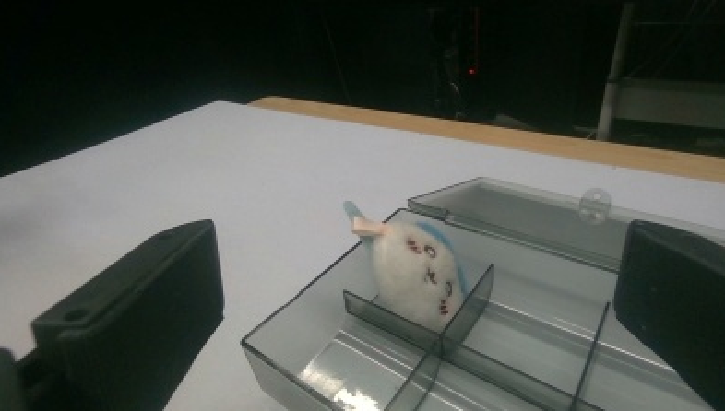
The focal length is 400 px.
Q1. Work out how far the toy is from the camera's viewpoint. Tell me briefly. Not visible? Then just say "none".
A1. About 194 millimeters.

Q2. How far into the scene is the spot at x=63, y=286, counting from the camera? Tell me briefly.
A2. 293 millimeters or so.

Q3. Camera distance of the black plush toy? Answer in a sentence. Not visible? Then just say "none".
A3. none

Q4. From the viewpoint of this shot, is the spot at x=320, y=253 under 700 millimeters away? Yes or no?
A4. Yes.

